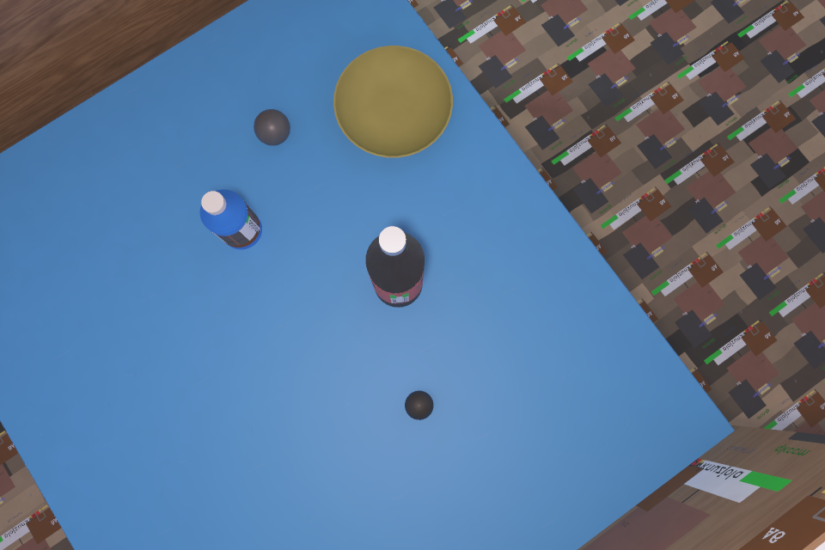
Q1. Given the bottle at (395, 267) and the bowl at (393, 101), return the one closer to the camera.
A1. the bottle

Q2. What distance is the ball at (418, 405) from the camera at in millimetres?
A2. The depth is 960 mm.

Q3. Tell me the distance from the camera to the surface at (429, 16). Give it in millimetres.
A3. 1917 mm or so.

Q4. Would the surface at (650, 310) be more than 900 mm from the camera in this shot? Answer yes or no.
A4. Yes.

Q5. Depth of the surface at (463, 66) from the viewer in millimetres?
A5. Around 1890 mm.

Q6. How far into the scene is the surface at (388, 48), counting from the camera in millimetres?
A6. 1060 mm from the camera.

